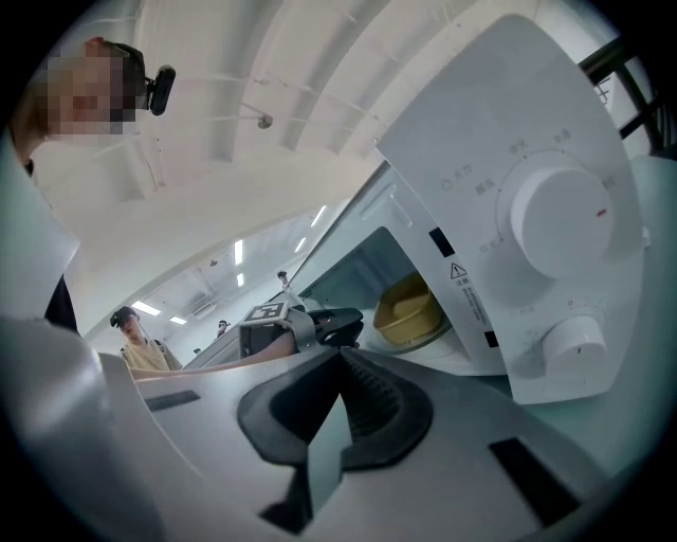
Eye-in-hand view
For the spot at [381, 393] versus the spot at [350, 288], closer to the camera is the spot at [381, 393].
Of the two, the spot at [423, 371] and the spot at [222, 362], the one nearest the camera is the spot at [423, 371].
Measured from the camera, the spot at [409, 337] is 228 millimeters away.
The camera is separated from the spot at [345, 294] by 434 millimeters.
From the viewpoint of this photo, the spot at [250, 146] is 2165 millimeters away.
